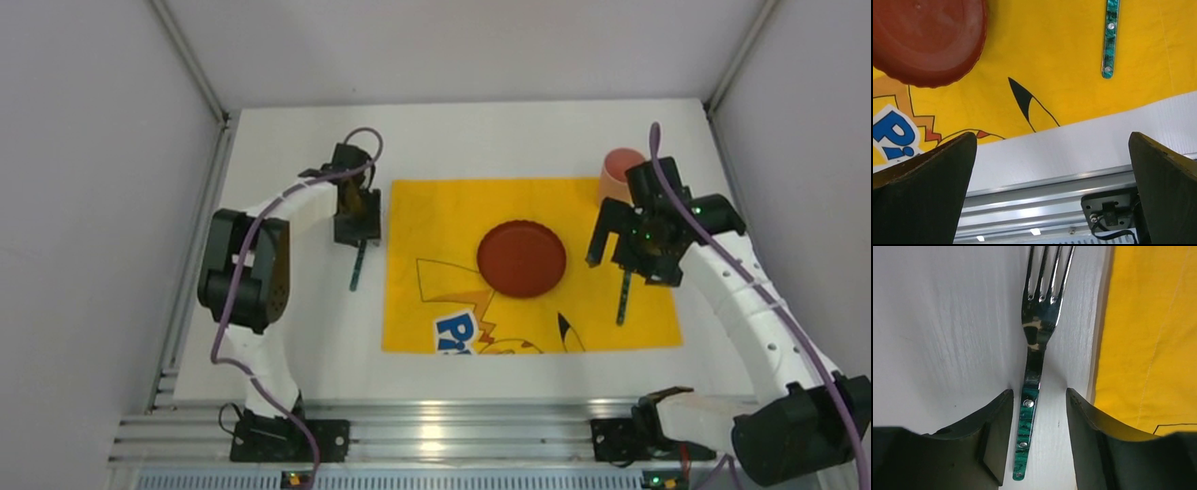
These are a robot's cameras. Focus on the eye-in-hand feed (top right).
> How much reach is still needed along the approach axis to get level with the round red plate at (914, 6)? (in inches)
6.8 inches
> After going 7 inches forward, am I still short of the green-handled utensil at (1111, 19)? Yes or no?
no
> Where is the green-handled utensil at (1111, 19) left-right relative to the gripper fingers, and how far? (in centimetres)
right 5.7 centimetres
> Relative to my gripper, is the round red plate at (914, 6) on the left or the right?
left
